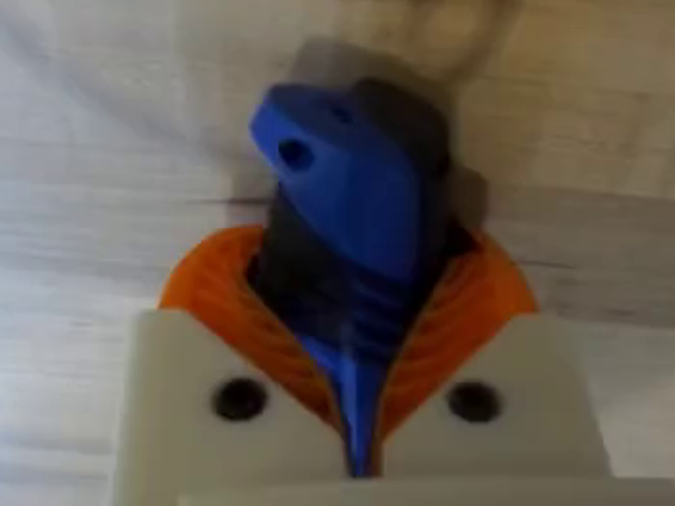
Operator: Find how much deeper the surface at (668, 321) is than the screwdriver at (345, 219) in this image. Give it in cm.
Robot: About 4.4cm.
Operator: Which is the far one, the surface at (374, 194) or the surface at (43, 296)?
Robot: The surface at (43, 296).
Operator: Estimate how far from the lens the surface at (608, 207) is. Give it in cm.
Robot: Somewhere near 19.1cm.
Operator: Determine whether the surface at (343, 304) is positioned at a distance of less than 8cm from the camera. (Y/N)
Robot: N
